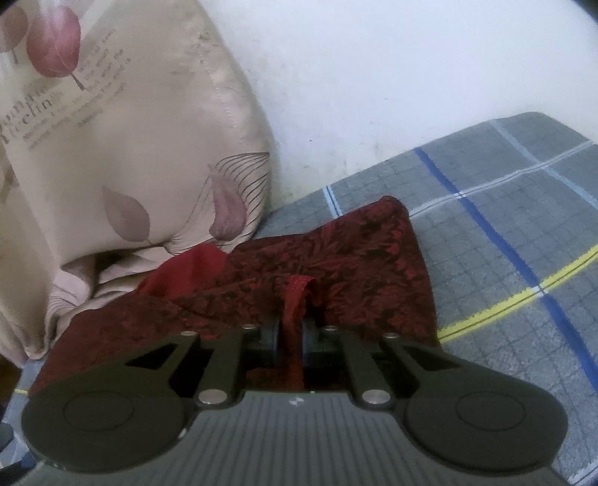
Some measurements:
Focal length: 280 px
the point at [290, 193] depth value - 317 millimetres
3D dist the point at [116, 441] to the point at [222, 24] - 314 millimetres
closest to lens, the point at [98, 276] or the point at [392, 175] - The point at [392, 175]
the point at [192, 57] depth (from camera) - 217 millimetres
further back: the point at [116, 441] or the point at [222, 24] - The point at [222, 24]
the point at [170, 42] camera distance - 204 millimetres
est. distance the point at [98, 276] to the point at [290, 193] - 326 millimetres
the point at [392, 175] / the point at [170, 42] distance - 263 millimetres
